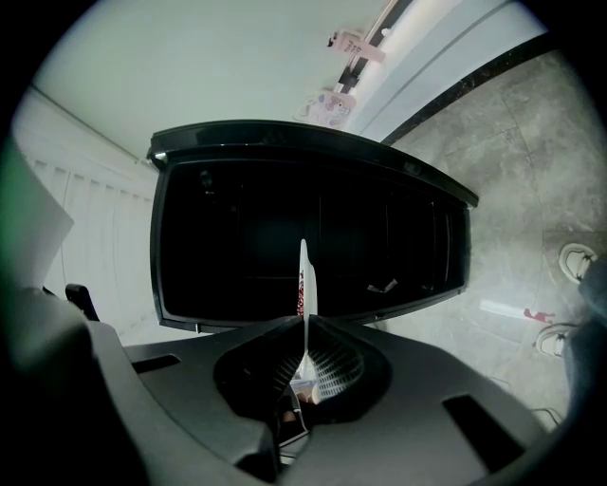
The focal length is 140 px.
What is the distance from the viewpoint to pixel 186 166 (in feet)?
0.778

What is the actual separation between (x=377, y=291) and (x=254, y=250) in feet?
1.547

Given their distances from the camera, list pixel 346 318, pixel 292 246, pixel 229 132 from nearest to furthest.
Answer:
pixel 229 132
pixel 346 318
pixel 292 246

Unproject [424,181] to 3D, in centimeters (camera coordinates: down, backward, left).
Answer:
(-18.0, -32.5, -34.1)

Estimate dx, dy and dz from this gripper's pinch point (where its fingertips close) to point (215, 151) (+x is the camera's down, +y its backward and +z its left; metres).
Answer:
(-0.239, -0.123, 0.174)

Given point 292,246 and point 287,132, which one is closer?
point 287,132

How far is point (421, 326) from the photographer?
0.675m

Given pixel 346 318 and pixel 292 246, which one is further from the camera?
pixel 292 246

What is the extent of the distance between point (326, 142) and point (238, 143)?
6.71 inches

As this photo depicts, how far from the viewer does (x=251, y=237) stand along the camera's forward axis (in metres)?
0.550

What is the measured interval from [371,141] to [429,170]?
8.25 inches

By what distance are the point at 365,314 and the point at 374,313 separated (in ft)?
0.079

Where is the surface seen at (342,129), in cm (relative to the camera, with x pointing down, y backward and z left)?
(-86.4, -89.5, -27.6)

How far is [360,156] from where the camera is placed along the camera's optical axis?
0.272 m

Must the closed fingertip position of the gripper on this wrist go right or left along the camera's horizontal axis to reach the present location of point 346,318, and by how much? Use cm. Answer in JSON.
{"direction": "right", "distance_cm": 9.5}

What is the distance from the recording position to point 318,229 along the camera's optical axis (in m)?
0.607

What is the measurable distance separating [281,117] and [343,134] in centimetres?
102.7

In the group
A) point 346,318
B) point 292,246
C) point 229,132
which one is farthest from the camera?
point 292,246

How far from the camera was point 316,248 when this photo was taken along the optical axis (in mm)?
605

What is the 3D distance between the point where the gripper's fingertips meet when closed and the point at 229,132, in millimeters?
309

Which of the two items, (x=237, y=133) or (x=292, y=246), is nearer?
(x=237, y=133)

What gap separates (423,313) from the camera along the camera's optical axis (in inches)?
26.79

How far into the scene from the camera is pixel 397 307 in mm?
322

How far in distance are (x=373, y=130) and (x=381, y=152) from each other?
2.876ft

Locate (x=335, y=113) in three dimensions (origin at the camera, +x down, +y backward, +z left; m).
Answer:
(-0.890, -0.766, -0.198)

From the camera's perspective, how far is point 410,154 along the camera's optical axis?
2.571ft
